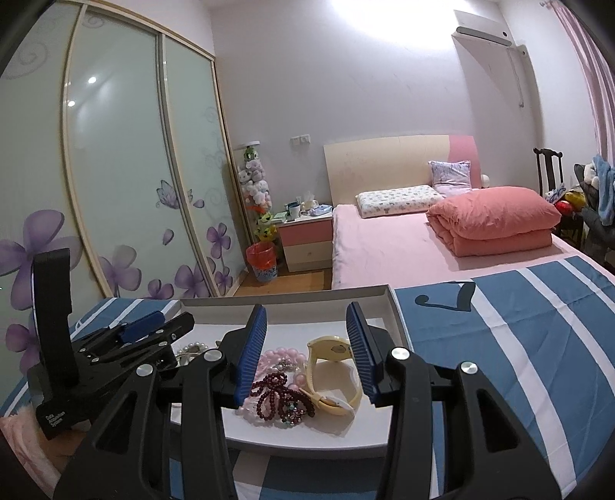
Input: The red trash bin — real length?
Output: 35.3 cm
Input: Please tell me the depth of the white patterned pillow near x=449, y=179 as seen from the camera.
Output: 172.6 cm
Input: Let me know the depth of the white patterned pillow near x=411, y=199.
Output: 159.8 cm
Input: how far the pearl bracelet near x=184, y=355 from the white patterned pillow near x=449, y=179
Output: 215.8 cm
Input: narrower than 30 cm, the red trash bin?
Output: yep
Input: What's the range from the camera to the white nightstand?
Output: 197.0 cm
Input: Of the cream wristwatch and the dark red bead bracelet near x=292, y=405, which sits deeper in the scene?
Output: the cream wristwatch
